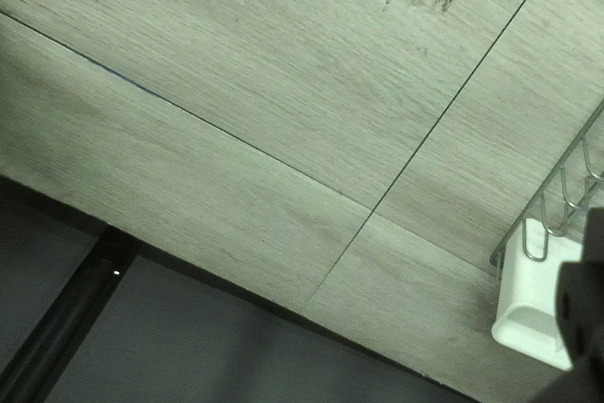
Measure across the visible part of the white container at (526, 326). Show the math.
Actual span ≈ 9.0 cm
Edges: (530, 356), (549, 236)
Span in the image = √((549 − 530)² + (356 − 236)²) = 121 px
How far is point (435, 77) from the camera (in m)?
0.46
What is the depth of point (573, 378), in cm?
11.5
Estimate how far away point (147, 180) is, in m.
0.57
